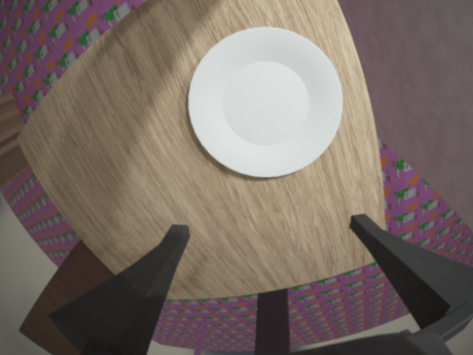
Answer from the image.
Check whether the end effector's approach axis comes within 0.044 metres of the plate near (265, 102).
no
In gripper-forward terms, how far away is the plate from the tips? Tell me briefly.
0.278 metres or so.
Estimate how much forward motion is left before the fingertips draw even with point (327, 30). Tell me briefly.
About 0.242 metres along the axis.
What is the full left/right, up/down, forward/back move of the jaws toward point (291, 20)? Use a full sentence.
The move is 0.059 metres right, 0.214 metres up and 0.243 metres forward.
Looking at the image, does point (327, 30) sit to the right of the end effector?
yes
